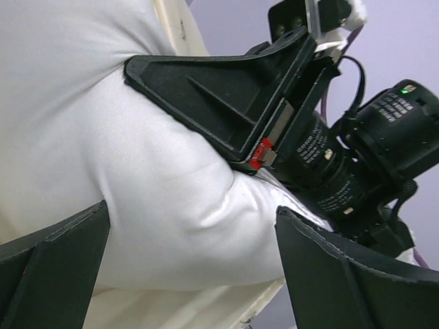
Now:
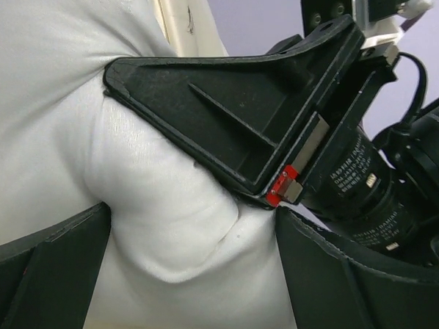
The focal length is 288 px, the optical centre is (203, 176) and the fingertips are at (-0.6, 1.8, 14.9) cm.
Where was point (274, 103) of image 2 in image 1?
[252, 92]
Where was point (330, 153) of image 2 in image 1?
[295, 128]
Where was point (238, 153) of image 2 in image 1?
[226, 130]
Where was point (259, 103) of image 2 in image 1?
[240, 92]
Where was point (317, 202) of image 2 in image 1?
[287, 173]
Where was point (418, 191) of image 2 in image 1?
[365, 165]
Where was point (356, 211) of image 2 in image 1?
[318, 180]
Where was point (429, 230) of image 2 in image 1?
[376, 198]
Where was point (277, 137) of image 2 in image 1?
[255, 117]
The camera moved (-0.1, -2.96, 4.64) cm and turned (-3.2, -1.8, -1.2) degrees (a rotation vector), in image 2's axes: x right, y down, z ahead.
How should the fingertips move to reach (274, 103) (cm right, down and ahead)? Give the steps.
In image 1: (252, 92)
Lens distortion: small
Without the rotation = (252, 92) rotated by (3.2, 1.8, 1.2) degrees = (264, 75)
Parallax in y = 75 - 103 = -28 px
Pixels from centre = 75 - 176 = -101 px
Depth = (focal length * move down - pixels from centre * move ahead) / parallax = (288 * (-2.96) - (-101) * 4.64) / (-28) = (-852.48 - (-468.64)) / (-28) = -383.84 / (-28) = 13.7 cm
Right of the camera = (x - centre x) * depth / focal length = (274 - 203) * 13.7 / 288 = 3.4 cm
Down from the camera = (y - centre y) * depth / focal length = (103 - 176) * 13.7 / 288 = -3.5 cm
Offset = (right, down, depth) - fingertips = (3.4, -3.5, 13.7) - (-0.6, 1.8, 14.9) = (4.0, -5.3, -1.2) cm
Would the fingertips close on that exact spot? no
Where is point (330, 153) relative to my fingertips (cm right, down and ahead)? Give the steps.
In image 1: (295, 128)
Lens distortion: small
Without the rotation = (295, 128) rotated by (3.2, 1.8, 1.2) degrees = (307, 113)
Parallax in y = 113 - 153 = -40 px
Pixels from centre = 113 - 176 = -63 px
Depth = (focal length * move down - pixels from centre * move ahead) / parallax = (288 * (-2.96) - (-63) * 4.64) / (-40) = (-852.48 - (-292.32)) / (-40) = -560.16 / (-40) = 14.0 cm
Right of the camera = (x - centre x) * depth / focal length = (330 - 203) * 14.0 / 288 = 6.2 cm
Down from the camera = (y - centre y) * depth / focal length = (153 - 176) * 14.0 / 288 = -1.1 cm
Offset = (right, down, depth) - fingertips = (6.2, -1.1, 14.0) - (-0.6, 1.8, 14.9) = (6.8, -2.9, -0.9) cm
Would the fingertips close on that exact spot? no
